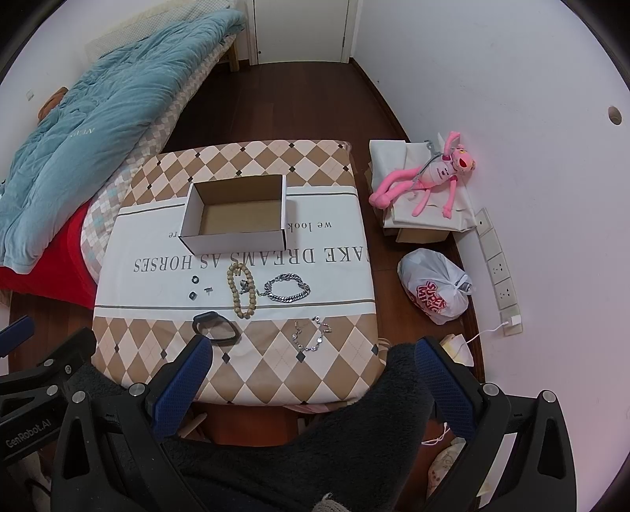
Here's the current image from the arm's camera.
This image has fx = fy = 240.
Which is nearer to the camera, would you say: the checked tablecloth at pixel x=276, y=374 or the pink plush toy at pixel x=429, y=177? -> The checked tablecloth is closer to the camera.
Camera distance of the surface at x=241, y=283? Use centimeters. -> It's roughly 40.0 cm from the lens.
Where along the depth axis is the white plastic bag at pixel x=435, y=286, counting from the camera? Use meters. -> Its depth is about 0.719 m.
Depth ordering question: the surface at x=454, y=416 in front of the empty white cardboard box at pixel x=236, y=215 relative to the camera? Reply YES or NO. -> YES.
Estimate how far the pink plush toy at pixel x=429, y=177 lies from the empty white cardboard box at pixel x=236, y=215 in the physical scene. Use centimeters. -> About 71.9 cm, straight-line.
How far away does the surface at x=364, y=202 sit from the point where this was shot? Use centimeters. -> 104.3 cm, roughly.
